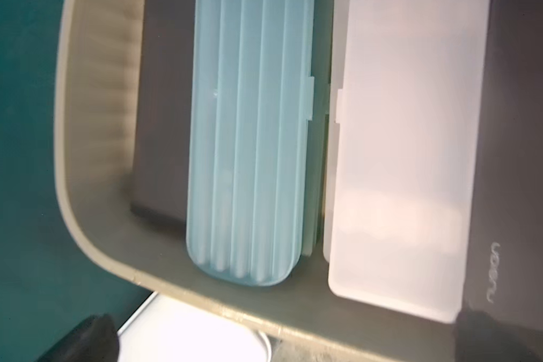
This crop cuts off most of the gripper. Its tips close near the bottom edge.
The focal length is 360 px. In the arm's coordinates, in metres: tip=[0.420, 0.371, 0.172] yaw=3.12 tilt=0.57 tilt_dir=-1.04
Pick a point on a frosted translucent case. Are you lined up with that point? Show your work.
Frosted translucent case: pixel (404, 108)
Where the gripper would land: (344, 235)
Error right in the image ≈ 0.033 m
Error up in the image ≈ 0.071 m
Image right, in the arm's axes = (cos(yaw), sin(yaw)) = (cos(3.12), sin(3.12)) = (-1.000, 0.022)
Image up, in the arm's axes = (-sin(yaw), cos(yaw)) = (-0.022, -1.000)
Move = error right × image right + error up × image up = 0.033 × (-1.000, 0.022) + 0.071 × (-0.022, -1.000) = (-0.035, -0.070) m
Target = tip + move = (0.420, 0.371) + (-0.035, -0.070) = (0.385, 0.301) m
Length of the move = √((-0.035)² + (-0.070)²) = 0.078 m
Lined up (within 0.02 m)? 0.078 ≥ 0.02, so no
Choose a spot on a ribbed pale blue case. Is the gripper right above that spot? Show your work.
Ribbed pale blue case: pixel (248, 100)
Where the gripper would land: (344, 235)
Error right in the image ≈ -0.062 m
Error up in the image ≈ 0.077 m
Image right, in the arm's axes = (cos(yaw), sin(yaw)) = (cos(3.12), sin(3.12)) = (-1.000, 0.022)
Image up, in the arm's axes = (-sin(yaw), cos(yaw)) = (-0.022, -1.000)
Move = error right × image right + error up × image up = -0.062 × (-1.000, 0.022) + 0.077 × (-0.022, -1.000) = (0.060, -0.078) m
Target = tip + move = (0.420, 0.371) + (0.060, -0.078) = (0.480, 0.293) m
Length of the move = √(0.060² + (-0.078)²) = 0.098 m
Lined up (within 0.02 m)? 0.098 ≥ 0.02, so no
